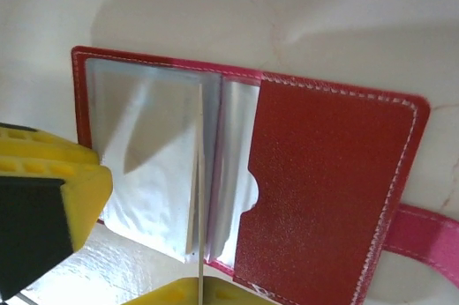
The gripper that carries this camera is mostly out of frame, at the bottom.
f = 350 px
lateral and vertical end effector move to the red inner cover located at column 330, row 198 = right 0.051 m, up 0.002 m
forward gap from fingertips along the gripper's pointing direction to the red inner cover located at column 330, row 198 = 0.048 m
